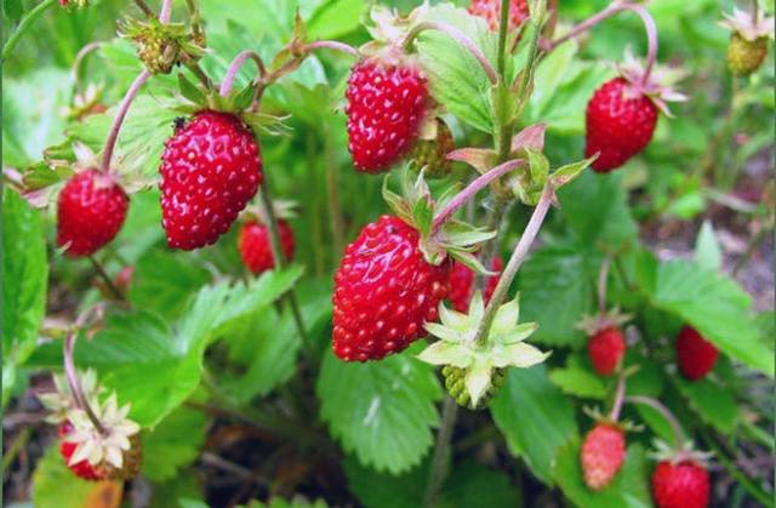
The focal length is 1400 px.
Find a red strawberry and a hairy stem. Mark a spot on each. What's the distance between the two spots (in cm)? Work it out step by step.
Red strawberry: pixel (384, 291), depth ~ 14.7 cm
Hairy stem: pixel (515, 262), depth ~ 13.9 cm
Gap in the image plane ~ 1.3 cm
Depth gap = 14.7 - 13.9 = 0.8 cm
Distance = sqrt(gap in the image plane**2 + depth gap**2) = sqrt(1.3**2 + 0.8**2) = 1.5 cm
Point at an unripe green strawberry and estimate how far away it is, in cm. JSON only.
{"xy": [461, 389], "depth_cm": 14.6}
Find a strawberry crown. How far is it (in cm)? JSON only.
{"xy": [485, 349], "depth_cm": 14.6}
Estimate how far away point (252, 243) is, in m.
0.208
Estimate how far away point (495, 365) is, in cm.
14.4
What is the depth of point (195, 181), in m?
0.155
